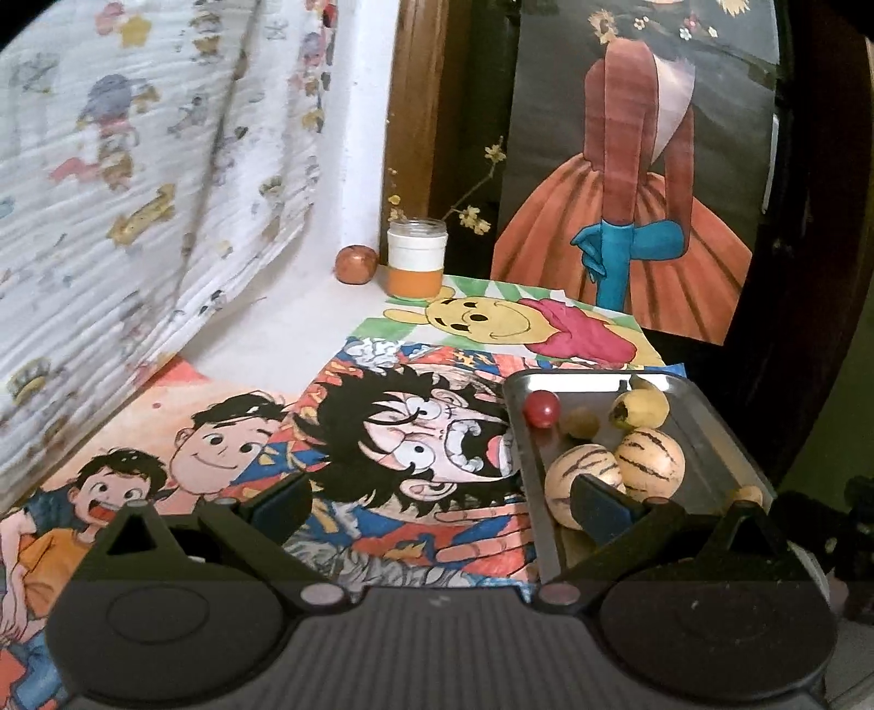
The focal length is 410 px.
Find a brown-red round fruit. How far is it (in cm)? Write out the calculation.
Position in the image: (356, 264)
Opposite edges: (335, 260), (376, 270)
Apparent size = √((376 − 335)² + (270 − 260)²) = 42 px
True size ≈ 6.4 cm
Depth = focal length × true size ÷ apparent size = 410 × 6.4 ÷ 42 = 62.5 cm
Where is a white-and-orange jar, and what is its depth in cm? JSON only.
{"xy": [417, 257], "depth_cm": 52.5}
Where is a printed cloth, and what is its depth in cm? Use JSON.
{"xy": [137, 191], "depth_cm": 20.4}
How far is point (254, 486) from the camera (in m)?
0.23
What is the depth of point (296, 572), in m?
0.07
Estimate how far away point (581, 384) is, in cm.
37.5
